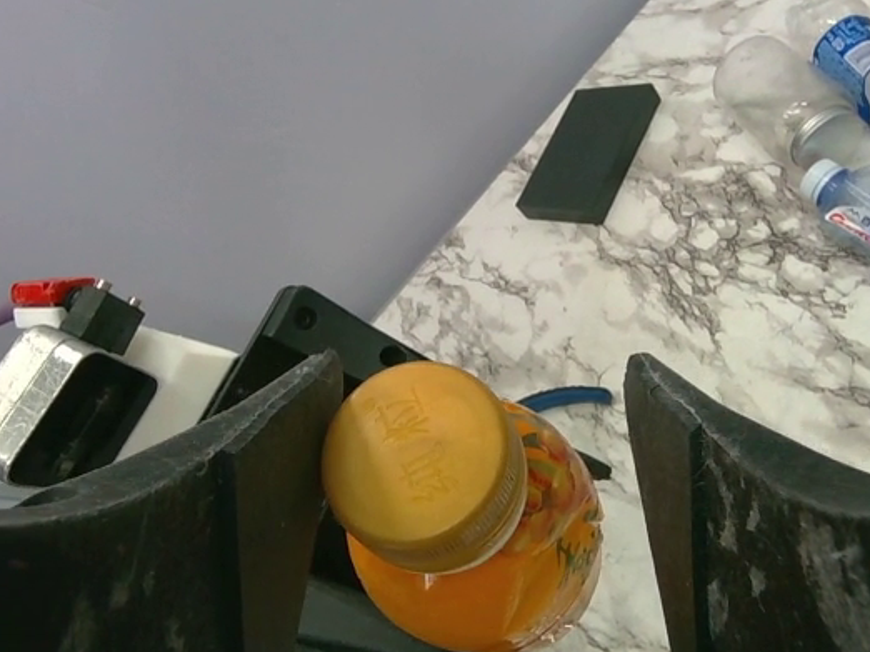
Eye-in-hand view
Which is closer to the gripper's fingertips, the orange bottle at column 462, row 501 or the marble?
The orange bottle

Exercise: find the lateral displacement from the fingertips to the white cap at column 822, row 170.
Right by 9.4in

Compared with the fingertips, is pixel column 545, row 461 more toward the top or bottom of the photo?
Bottom

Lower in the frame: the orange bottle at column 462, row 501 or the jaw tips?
The orange bottle at column 462, row 501

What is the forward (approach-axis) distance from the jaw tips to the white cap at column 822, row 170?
11.4in

